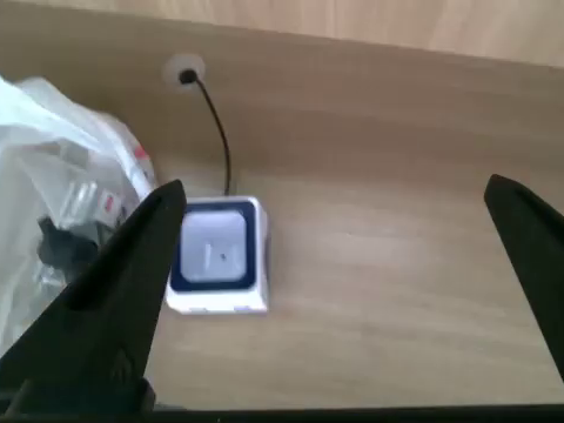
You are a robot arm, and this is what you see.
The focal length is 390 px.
the spot at pixel column 407, row 252 camera distance: 41.2 centimeters
point-to-point distance the bag seen at column 24, row 223–the spot at pixel column 86, row 252: 10.5 centimeters
the spot at pixel column 461, row 99 / the spot at pixel column 407, row 252 distance: 21.5 centimeters
the spot at pixel column 447, row 284 camera distance: 39.8 centimeters
more distant: the spot at pixel column 461, row 99 or the spot at pixel column 86, row 252: the spot at pixel column 461, row 99
the bag seen at column 24, row 223 distance to camera: 43.2 centimeters
